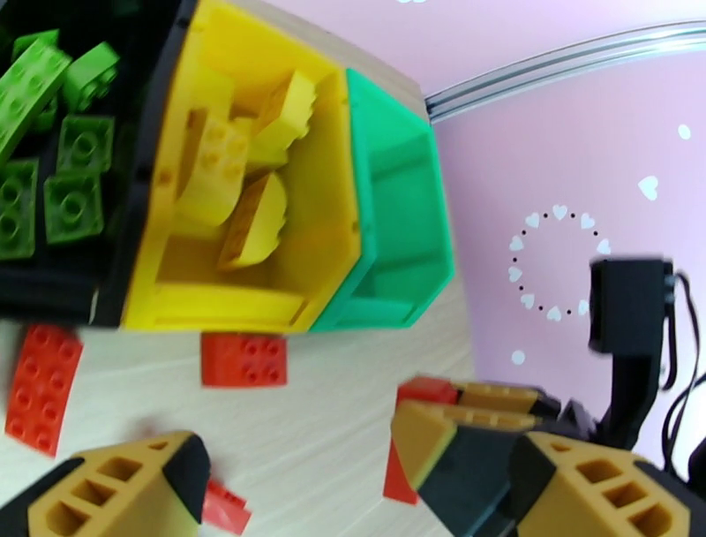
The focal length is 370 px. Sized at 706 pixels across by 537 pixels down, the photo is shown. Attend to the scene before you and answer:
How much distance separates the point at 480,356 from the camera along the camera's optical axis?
0.574 metres

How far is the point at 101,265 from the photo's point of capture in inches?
5.62

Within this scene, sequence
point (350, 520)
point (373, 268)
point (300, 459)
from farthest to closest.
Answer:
point (373, 268), point (350, 520), point (300, 459)

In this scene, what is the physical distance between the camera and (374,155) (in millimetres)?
351

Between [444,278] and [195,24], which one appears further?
[444,278]

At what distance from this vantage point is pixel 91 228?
5.66 inches

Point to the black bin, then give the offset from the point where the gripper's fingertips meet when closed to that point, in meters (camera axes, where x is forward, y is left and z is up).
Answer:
[53, 296], offset (0.024, 0.130, 0.040)

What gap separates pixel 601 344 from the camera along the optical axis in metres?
0.122

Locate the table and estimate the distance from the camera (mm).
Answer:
(335, 424), 280 mm

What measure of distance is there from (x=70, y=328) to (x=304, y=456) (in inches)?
7.34

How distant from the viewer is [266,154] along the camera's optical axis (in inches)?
8.85

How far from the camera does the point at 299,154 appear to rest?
0.238 metres

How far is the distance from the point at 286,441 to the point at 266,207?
0.160 meters

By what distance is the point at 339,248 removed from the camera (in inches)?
8.33

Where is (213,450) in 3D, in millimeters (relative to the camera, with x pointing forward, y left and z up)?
(199, 88, -108)

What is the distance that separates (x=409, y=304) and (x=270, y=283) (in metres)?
0.119

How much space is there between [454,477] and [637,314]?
0.099m

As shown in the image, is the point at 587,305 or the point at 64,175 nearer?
the point at 64,175

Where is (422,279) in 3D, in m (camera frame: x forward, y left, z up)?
(0.313, -0.057, -0.003)
